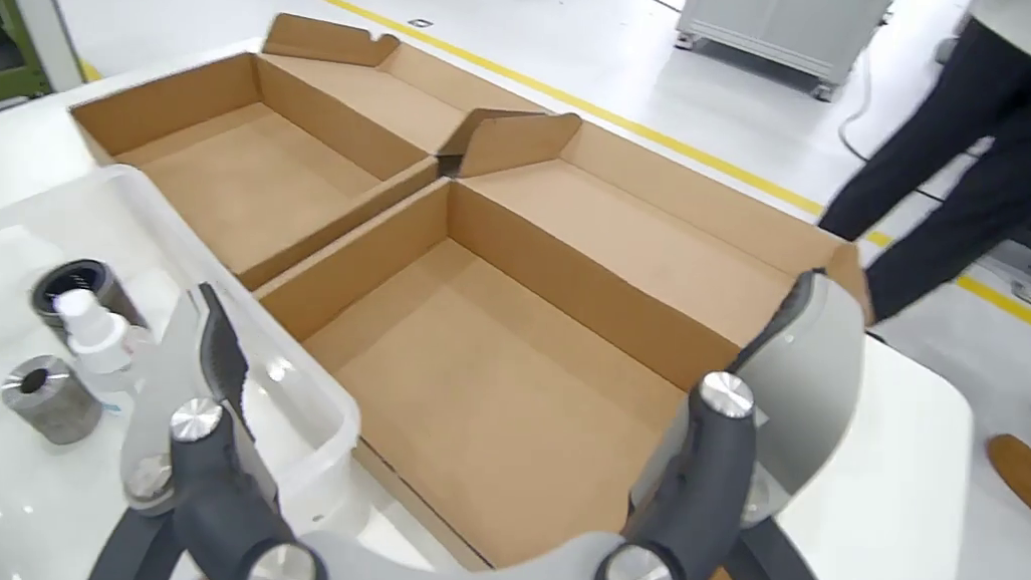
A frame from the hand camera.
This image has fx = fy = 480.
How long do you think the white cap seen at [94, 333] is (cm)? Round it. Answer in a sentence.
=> Based on the photo, the length of the white cap seen at [94, 333] is estimated at 5 cm.
